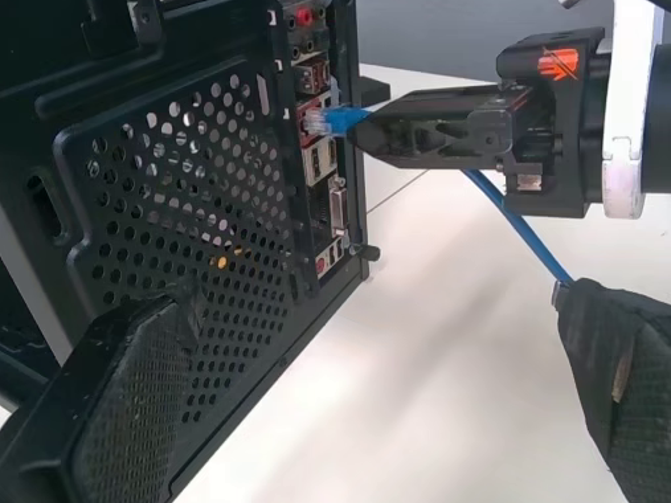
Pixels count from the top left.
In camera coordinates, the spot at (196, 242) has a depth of 20.0 cm.
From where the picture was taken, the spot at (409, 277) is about 34.1 cm away.
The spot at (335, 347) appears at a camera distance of 29.4 cm.
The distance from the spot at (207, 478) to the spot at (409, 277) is 17.4 cm.
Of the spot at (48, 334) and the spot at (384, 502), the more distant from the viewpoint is the spot at (384, 502).
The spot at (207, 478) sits 23.2 cm from the camera.
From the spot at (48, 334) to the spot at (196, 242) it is 5.9 cm.
